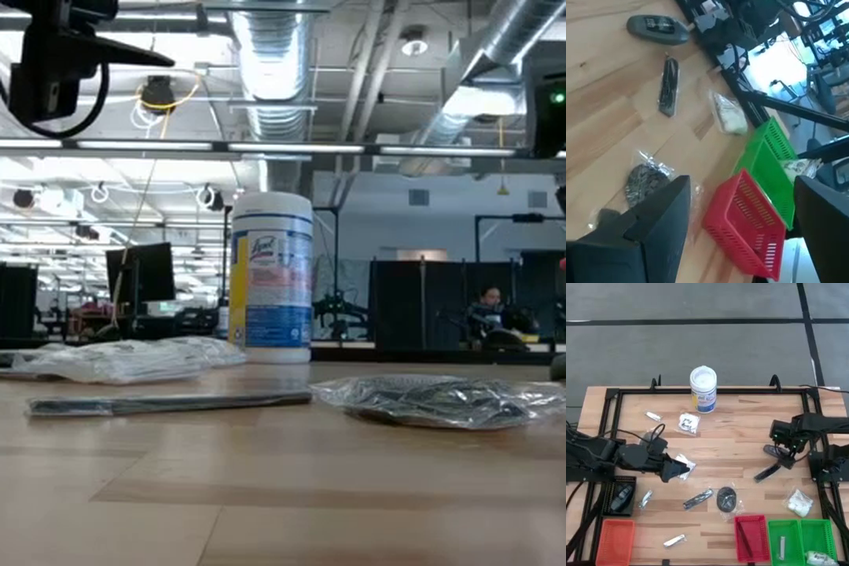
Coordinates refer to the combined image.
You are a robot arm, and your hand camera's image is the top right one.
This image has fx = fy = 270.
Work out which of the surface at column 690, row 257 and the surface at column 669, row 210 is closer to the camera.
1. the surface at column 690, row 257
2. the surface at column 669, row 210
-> 2
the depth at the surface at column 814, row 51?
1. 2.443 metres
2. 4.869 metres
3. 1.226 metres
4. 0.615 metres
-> 1
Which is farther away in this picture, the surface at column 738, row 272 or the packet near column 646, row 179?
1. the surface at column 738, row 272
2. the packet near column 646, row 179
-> 1
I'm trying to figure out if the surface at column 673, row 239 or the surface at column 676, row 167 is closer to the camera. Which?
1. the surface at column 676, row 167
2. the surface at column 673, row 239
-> 2
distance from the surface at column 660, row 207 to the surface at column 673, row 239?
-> 0.011 metres
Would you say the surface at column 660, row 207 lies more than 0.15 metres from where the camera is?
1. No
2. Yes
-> 1
